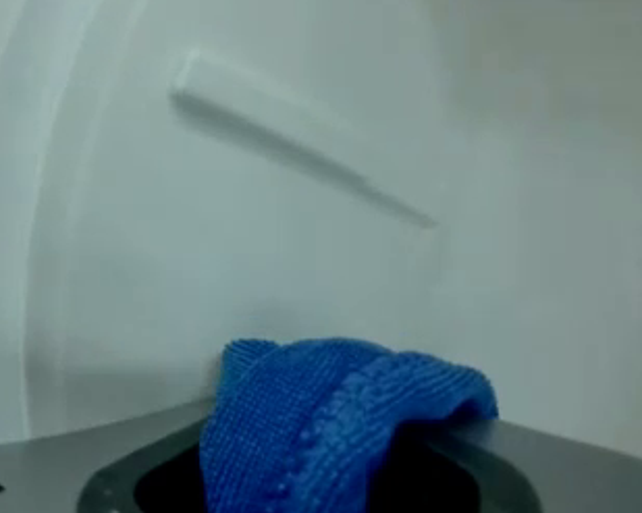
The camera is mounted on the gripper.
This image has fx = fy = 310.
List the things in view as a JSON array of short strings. ["blue cloth", "gripper", "white surface with a raised ridge"]
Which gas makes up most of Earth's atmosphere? Nitrogen
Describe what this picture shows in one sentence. A gripper at the bottom of the view holds a textured blue cloth in front of a smooth white surface with a raised, tapering ridge.
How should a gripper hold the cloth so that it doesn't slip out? Pinch a thick, bunched fold of it firmly between the fingers.
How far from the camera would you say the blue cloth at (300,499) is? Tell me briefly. 59 millimeters.
